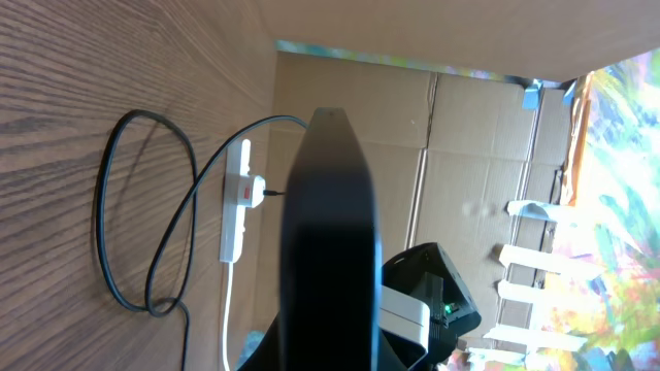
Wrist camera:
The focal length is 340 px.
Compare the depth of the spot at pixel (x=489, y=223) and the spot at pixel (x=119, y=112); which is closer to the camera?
the spot at pixel (x=119, y=112)

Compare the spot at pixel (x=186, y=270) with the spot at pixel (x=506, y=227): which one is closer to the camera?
the spot at pixel (x=186, y=270)

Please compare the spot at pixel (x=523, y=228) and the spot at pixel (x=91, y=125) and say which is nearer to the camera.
the spot at pixel (x=91, y=125)

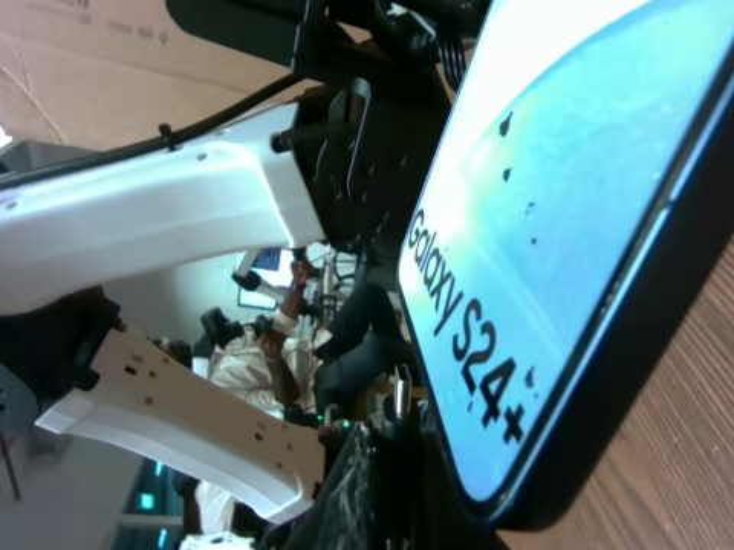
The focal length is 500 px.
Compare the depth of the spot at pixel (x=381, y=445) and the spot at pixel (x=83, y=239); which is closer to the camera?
the spot at pixel (x=381, y=445)

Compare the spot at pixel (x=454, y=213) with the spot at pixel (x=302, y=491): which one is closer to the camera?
the spot at pixel (x=454, y=213)

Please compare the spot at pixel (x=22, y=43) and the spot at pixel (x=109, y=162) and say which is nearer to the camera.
the spot at pixel (x=109, y=162)

